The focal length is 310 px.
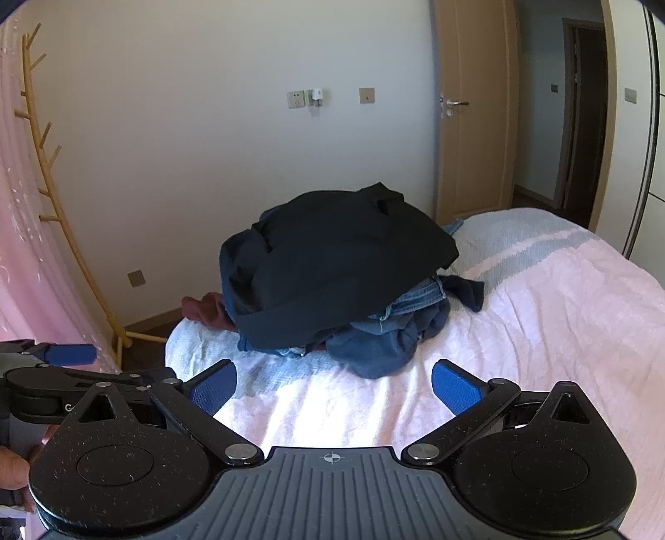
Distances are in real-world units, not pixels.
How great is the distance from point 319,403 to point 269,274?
231 mm

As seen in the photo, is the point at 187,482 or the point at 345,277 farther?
the point at 345,277

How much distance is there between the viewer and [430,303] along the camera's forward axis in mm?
547

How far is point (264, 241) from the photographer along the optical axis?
0.527m

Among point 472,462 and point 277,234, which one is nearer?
point 472,462

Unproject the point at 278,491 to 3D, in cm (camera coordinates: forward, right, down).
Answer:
(4.6, -0.9, 3.6)

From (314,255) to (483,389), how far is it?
0.400 meters

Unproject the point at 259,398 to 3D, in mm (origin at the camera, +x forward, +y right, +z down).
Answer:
(495, -115, 189)

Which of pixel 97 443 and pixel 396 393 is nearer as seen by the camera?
pixel 97 443

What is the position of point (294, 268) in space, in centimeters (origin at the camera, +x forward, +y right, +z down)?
(47.6, -5.1, -3.0)

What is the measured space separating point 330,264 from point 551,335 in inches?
20.71

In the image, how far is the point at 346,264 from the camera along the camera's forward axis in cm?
45.9

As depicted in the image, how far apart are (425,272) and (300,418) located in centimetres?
30.9

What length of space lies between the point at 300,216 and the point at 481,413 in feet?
1.602

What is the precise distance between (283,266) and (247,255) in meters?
0.089

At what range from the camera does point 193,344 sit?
0.605 metres

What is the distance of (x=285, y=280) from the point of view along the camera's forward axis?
47.5cm

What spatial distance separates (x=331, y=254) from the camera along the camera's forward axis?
0.467 meters

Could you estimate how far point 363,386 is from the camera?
527 mm

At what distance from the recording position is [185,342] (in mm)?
618

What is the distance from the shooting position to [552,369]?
49.0 centimetres
